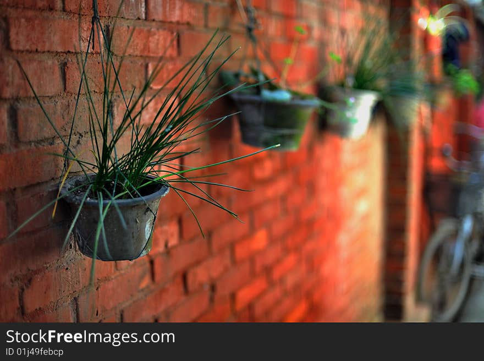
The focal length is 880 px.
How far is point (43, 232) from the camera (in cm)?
205.0
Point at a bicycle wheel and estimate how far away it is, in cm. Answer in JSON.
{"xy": [441, 275], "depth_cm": 466.6}
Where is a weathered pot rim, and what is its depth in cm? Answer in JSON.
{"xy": [108, 201], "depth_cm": 197.9}
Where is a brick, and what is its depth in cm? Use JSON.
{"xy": [47, 34], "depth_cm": 201.9}
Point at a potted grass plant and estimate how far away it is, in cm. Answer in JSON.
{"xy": [358, 79], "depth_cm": 330.6}
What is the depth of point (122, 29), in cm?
222.6
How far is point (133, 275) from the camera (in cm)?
234.4
